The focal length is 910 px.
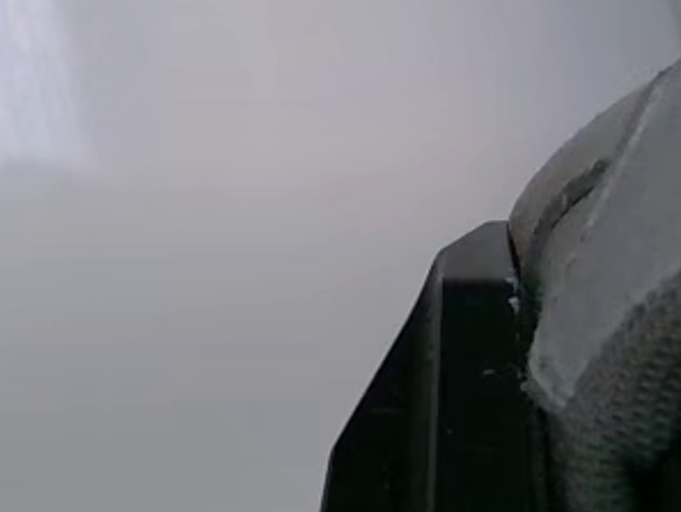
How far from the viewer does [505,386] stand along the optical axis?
66mm

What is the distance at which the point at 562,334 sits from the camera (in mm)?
64

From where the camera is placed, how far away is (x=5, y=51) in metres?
0.57

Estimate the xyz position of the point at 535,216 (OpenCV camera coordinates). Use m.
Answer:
(0.019, -0.004, 0.085)

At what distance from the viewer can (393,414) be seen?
0.230 feet

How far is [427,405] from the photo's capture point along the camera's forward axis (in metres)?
0.07

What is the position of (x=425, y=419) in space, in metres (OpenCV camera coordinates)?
(0.006, 0.012, 0.066)

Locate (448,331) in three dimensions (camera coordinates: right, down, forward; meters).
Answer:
(0.009, 0.006, 0.072)

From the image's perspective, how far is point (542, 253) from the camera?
78 millimetres

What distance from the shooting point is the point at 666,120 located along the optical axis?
67 mm

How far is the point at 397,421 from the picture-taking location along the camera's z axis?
0.228ft

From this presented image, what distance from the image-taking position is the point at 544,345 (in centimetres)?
6.6
